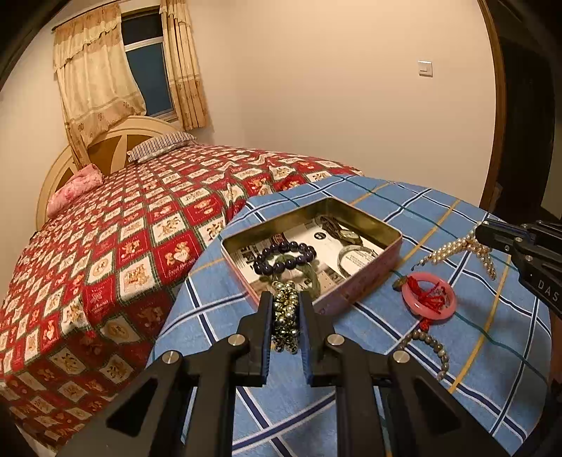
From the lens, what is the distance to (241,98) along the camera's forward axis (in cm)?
201.5

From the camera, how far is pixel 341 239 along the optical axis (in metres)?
0.327

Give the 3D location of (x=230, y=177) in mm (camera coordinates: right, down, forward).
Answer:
(-151, -186, 592)

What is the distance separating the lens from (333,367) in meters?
0.064

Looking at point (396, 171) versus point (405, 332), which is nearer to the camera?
point (405, 332)

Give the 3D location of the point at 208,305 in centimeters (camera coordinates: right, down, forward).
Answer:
(-9.0, 7.7, 24.2)

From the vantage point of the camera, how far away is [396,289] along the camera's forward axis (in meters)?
0.236

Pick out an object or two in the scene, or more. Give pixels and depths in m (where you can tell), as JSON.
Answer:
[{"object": "blue plaid cloth", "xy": [474, 352]}, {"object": "pearl strands", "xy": [457, 250]}, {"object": "bed", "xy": [123, 246], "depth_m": 0.393}]

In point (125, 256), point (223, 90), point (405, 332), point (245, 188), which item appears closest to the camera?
point (405, 332)

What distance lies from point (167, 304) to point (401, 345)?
384 millimetres

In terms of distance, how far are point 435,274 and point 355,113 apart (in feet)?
4.600

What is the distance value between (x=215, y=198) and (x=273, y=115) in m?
1.738

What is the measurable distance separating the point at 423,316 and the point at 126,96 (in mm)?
2461

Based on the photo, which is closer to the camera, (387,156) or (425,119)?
(425,119)

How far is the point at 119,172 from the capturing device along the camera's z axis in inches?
55.99

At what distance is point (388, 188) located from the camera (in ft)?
1.407

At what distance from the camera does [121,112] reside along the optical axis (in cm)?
130.8

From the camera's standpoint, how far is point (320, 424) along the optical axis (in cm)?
12.9
